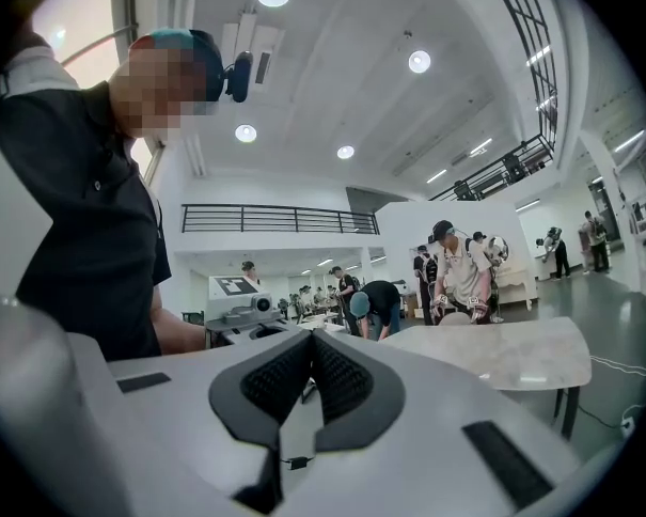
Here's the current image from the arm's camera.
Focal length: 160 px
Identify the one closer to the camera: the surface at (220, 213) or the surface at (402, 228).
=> the surface at (220, 213)
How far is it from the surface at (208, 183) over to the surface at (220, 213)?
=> ~114 cm
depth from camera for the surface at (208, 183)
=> ~388 cm
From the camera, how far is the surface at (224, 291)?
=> ~20 cm
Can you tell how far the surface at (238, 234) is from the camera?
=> ~390 cm
